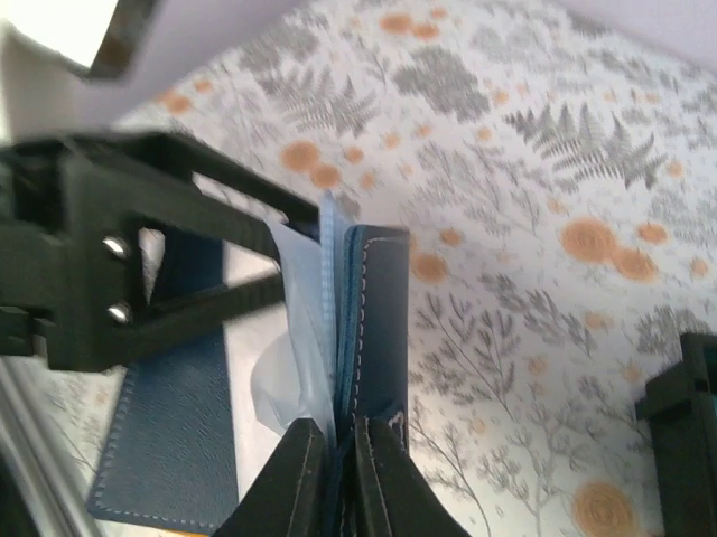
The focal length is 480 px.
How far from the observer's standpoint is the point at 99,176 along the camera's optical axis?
0.419ft

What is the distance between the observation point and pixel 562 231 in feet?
1.445

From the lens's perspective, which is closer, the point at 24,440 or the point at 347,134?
the point at 24,440

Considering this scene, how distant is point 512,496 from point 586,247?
220mm

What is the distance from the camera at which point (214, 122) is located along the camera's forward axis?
53.8 cm

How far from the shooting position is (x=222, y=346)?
0.164 metres

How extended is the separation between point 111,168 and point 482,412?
0.317 m

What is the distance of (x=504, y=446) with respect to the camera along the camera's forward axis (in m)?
0.353

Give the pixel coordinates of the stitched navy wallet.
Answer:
(379, 324)

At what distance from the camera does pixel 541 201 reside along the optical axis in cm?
45.7

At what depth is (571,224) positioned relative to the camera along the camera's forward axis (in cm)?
44.3

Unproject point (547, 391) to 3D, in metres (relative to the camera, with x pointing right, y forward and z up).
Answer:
(0.143, 0.371, -0.093)

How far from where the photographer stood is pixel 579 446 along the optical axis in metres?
0.350

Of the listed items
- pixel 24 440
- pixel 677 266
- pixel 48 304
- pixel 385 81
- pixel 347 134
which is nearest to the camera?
pixel 48 304

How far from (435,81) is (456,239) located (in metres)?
0.213

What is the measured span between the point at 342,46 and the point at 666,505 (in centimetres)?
55.1

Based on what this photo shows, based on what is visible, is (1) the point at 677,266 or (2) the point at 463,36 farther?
(2) the point at 463,36

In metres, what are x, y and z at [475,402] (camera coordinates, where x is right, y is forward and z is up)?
(0.089, 0.370, -0.102)
